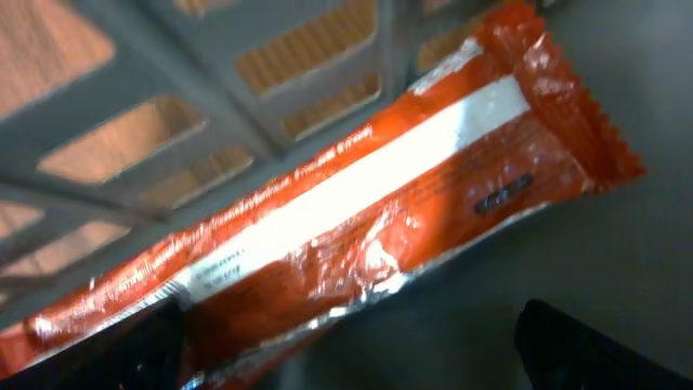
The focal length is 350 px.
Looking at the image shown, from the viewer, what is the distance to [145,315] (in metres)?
0.082

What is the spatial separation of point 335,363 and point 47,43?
7.20 inches

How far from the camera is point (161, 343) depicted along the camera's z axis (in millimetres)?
86

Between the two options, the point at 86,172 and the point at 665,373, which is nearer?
the point at 665,373

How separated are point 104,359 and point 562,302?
0.392 ft

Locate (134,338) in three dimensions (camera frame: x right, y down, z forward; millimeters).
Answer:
(-46, 31, 76)

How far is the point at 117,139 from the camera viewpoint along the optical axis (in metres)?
0.146

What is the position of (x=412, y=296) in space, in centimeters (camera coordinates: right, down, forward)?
(2.0, 3.2, 11.1)

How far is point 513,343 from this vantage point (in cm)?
10.7

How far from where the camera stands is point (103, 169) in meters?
0.144

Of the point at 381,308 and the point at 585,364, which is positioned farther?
the point at 381,308

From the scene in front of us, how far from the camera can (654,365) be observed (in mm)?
60

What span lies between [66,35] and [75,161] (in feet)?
0.196

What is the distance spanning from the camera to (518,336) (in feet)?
0.313

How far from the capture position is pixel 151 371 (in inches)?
3.28

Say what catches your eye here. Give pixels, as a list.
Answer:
- orange snack bar (358, 207)

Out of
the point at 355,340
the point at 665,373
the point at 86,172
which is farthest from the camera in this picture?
the point at 86,172
